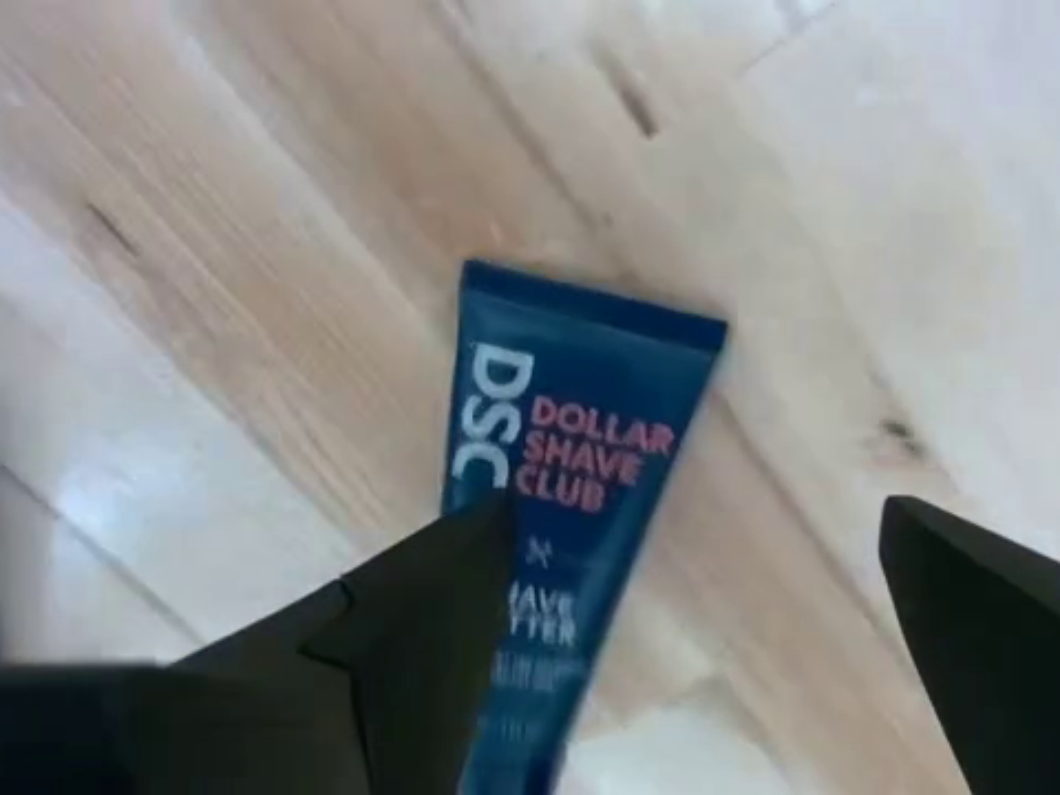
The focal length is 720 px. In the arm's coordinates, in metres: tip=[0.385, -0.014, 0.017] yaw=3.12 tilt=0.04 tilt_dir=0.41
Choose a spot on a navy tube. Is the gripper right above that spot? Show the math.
Navy tube: pixel (550, 513)
Going straight down, the gripper lands at: (695, 445)
Offset right in the image ~ -0.026 m
Offset up in the image ~ -0.007 m
Image right, in the arm's axes = (cos(yaw), sin(yaw)) = (cos(3.12), sin(3.12)) = (-1.000, 0.022)
Image up, in the arm's axes = (-sin(yaw), cos(yaw)) = (-0.022, -1.000)
Move = offset right * image right + offset up * image up = -0.026 * (-1.000, 0.022) + (-0.007) * (-0.022, -1.000) = (0.026, 0.006) m
Target = tip + move = (0.385, -0.014) + (0.026, 0.006) = (0.411, -0.008) m
Length of the move = sqrt(0.026**2 + 0.006**2) = 0.027 m
Lined up (within 0.02 m)? 0.027 >= 0.02, so no
